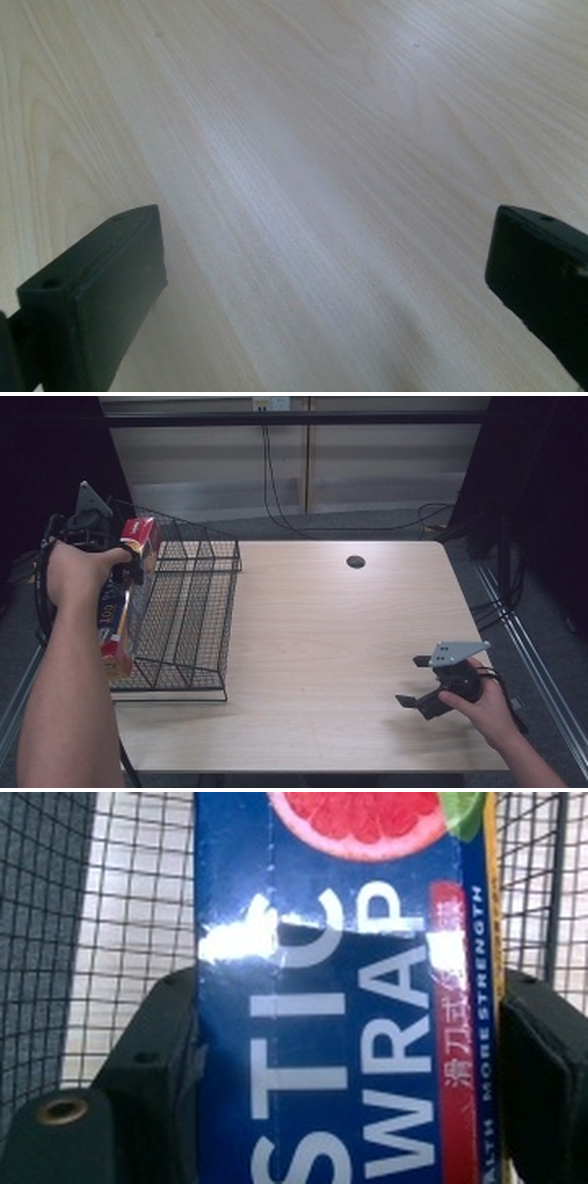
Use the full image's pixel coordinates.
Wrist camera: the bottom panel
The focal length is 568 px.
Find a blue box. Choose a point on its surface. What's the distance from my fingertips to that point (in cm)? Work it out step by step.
Where the fingertips would meet: pixel (339, 1005), depth ≈ 11.2 cm
Blue box: pixel (341, 984), depth ≈ 8.2 cm
Ahead = object depth - fingertip depth = 8.2 - 11.2 = -3.0 cm
Right of the fingertips ≈ -0.3 cm
Down from the fingertips ≈ -0.5 cm
Straight-line distance = √(ahead² + right² + down²) = √((-3.0)² + (-0.3)² + (-0.5)²) = 3.1 cm
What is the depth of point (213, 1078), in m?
0.08
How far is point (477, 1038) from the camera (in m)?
0.08
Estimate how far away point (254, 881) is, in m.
0.08
